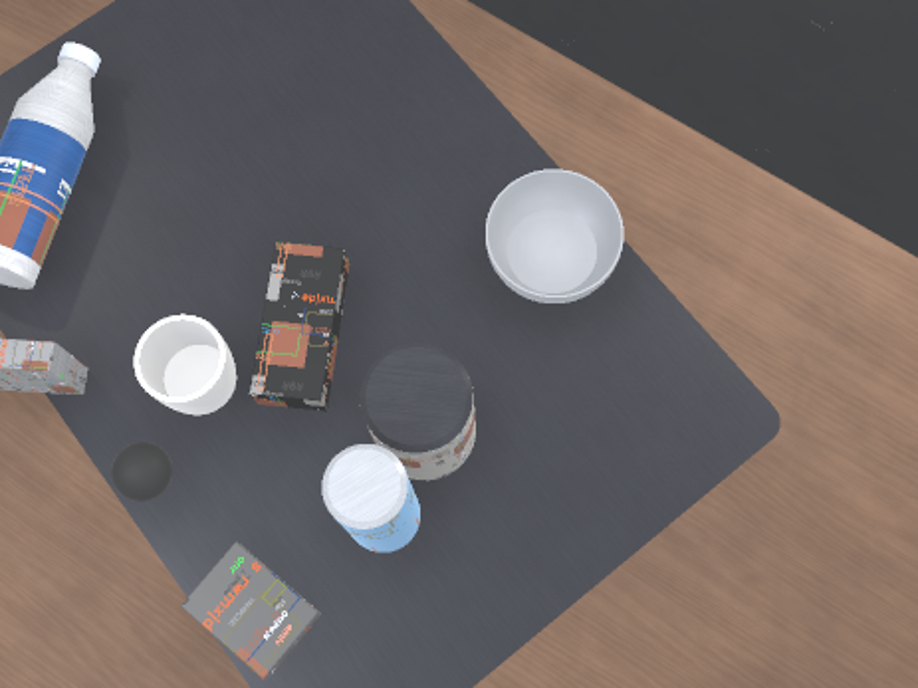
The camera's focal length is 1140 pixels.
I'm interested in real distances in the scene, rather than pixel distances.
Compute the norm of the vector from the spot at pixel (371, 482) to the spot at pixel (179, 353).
23.7 centimeters
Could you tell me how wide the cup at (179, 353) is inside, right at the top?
5.7 centimeters
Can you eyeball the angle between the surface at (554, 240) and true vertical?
90°
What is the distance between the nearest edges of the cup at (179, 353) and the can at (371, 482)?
11.6 centimeters
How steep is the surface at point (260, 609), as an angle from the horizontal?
0°
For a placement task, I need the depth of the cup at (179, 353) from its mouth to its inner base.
5.1 centimeters
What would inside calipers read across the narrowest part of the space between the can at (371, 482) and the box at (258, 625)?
5.4 centimeters
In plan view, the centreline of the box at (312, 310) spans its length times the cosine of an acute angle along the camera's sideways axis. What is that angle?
84°
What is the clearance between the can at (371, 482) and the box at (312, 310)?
6.3 centimeters
